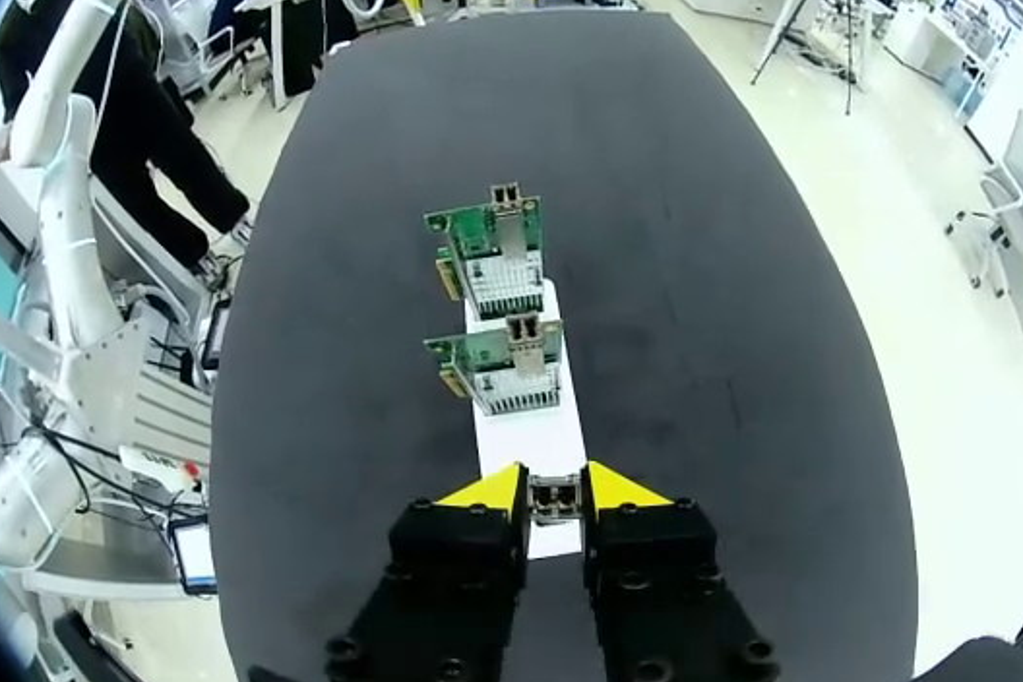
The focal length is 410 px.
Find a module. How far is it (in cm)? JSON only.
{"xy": [489, 260], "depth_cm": 25.3}
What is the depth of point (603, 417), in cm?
31.2
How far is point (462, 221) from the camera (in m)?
0.219
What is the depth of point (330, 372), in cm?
32.1
